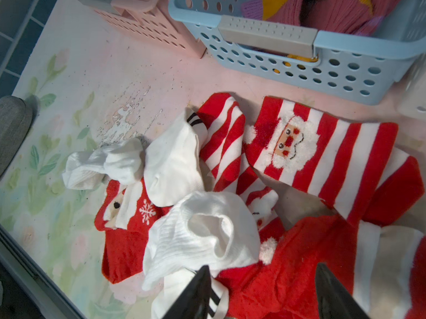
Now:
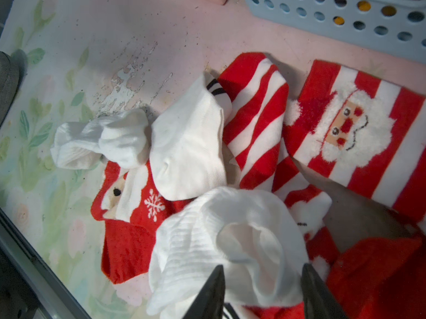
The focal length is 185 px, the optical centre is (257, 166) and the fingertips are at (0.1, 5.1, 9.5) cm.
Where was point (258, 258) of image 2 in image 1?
[220, 236]
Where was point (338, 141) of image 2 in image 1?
[283, 153]
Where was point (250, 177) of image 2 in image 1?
[219, 183]
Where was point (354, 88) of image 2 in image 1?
[292, 114]
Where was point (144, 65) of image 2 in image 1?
[139, 104]
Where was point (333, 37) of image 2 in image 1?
[277, 80]
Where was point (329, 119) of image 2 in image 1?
[276, 137]
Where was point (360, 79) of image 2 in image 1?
[297, 108]
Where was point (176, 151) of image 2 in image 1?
[164, 168]
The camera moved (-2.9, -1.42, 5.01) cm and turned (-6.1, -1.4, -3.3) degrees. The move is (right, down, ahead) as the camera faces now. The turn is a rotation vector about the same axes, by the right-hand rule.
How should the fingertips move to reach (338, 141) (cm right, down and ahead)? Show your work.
In image 1: (283, 153)
Lens distortion: small
With the camera's turn undone = (283, 153) rotated by (6.1, 1.4, 3.3) degrees = (289, 135)
Parallax in x = 289 - 338 = -49 px
Pixels from centre = 289 - 257 = 32 px
Depth = (focal length * move right - pixels from centre * move ahead) / parallax = (185 * (-2.9) - 32 * 5.01) / (-49) = (-536.5 - 160.32) / (-49) = -696.82 / (-49) = 14.2 cm
Right of the camera: about 6.1 cm
Down from the camera: about -1.8 cm
Offset = (right, down, depth) - fingertips = (6.1, -1.8, 14.2) - (0.1, 5.1, 9.5) = (6.0, -6.9, 4.7) cm
Is that point where the fingertips would close? no
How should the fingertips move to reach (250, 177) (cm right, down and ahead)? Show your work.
In image 1: (219, 183)
Lens distortion: small
With the camera's turn undone = (219, 183) rotated by (6.1, 1.4, 3.3) degrees = (223, 161)
Parallax in x = 223 - 250 = -27 px
Pixels from centre = 223 - 257 = -34 px
Depth = (focal length * move right - pixels from centre * move ahead) / parallax = (185 * (-2.9) - (-34) * 5.01) / (-27) = (-536.5 - (-170.34)) / (-27) = -366.16 / (-27) = 13.6 cm
Right of the camera = (x - centre x) * depth / focal length = (250 - 257) * 13.6 / 185 = -0.5 cm
Down from the camera = (y - centre y) * depth / focal length = (177 - 166) * 13.6 / 185 = 0.8 cm
Offset = (right, down, depth) - fingertips = (-0.5, 0.8, 13.6) - (0.1, 5.1, 9.5) = (-0.6, -4.3, 4.1) cm
Is that point where the fingertips would close? no
